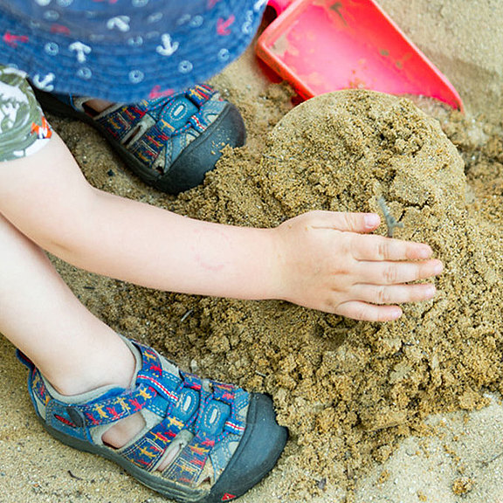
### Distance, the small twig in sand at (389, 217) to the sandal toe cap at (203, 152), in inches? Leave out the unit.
5.4

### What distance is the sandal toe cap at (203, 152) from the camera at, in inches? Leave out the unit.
24.1

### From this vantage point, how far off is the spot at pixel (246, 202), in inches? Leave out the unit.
23.2

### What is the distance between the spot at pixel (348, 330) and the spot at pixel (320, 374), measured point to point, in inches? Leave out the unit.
1.2

